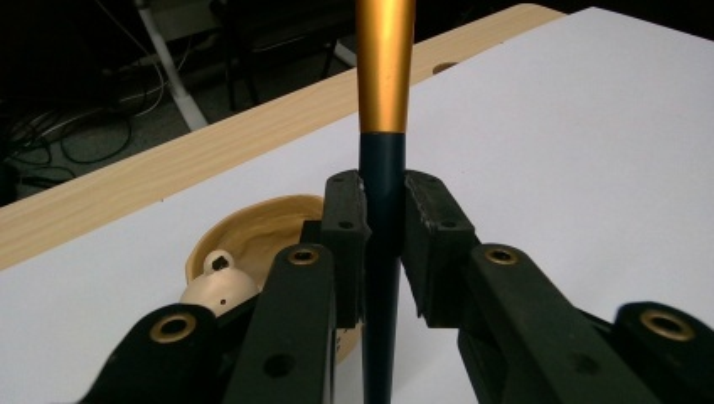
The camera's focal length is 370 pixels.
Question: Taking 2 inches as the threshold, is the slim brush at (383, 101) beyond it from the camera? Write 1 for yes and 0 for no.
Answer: 1

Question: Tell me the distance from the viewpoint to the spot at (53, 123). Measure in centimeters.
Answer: Roughly 147.7 centimeters from the viewpoint.

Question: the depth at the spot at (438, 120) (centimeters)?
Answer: That's 33.6 centimeters.

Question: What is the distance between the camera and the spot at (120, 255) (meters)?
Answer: Roughly 0.258 meters from the viewpoint.

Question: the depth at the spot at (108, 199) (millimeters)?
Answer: 324 millimeters, roughly.

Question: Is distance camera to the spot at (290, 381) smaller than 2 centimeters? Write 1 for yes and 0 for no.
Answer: 0

